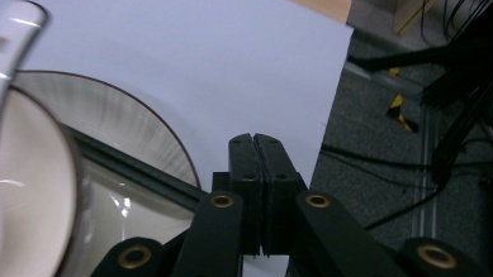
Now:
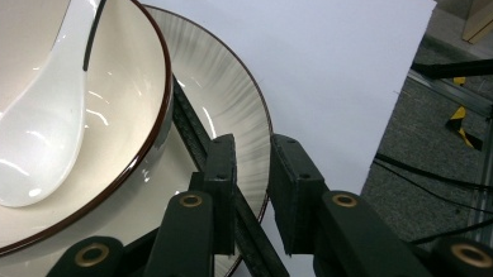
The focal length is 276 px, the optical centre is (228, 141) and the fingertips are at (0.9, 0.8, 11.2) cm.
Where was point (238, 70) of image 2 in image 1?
[166, 133]
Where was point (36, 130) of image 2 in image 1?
out of view
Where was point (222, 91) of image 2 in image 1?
[156, 150]
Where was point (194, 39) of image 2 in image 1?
[119, 104]
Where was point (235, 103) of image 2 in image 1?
[171, 160]
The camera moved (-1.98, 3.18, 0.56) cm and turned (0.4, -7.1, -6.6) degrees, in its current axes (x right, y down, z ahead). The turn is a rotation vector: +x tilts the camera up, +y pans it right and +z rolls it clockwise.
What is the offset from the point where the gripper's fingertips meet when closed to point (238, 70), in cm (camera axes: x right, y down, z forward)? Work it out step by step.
Same point in image 1: (166, 133)
Lens distortion: small
Corrected for the turn = (166, 133) rotated by (-0.4, 7.1, 6.6) degrees = (202, 130)
Disparity in y = 130 - 70 = 60 px
Pixels from centre = 130 - 141 = -11 px
Depth = (focal length * move down - pixels from centre * move ahead) / disparity = (276 * 3.18 - (-11) * 0.56) / 60 = (877.68 - (-6.16)) / 60 = 883.84 / 60 = 14.7 cm
Right of the camera = (x - centre x) * depth / focal length = (238 - 228) * 14.7 / 276 = 0.5 cm
Down from the camera = (y - centre y) * depth / focal length = (70 - 141) * 14.7 / 276 = -3.8 cm
From the fingertips = (right, down, depth) - fingertips = (0.5, -3.8, 14.7) - (0.9, 0.8, 11.2) = (-0.4, -4.6, 3.5) cm
Between the fingers? no
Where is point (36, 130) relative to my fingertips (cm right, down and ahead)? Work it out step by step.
Same point in image 1: out of view, so can't triangulate
Depth ~ 11.9 cm
Right of the camera = (x - centre x) * depth / focal length = (36 - 228) * 11.9 / 276 = -8.3 cm
Down from the camera = (y - centre y) * depth / focal length = (130 - 141) * 11.9 / 276 = -0.5 cm
From the fingertips = (right, down, depth) - fingertips = (-8.3, -0.5, 11.9) - (0.9, 0.8, 11.2) = (-9.2, -1.3, 0.7) cm
Between the fingers? no
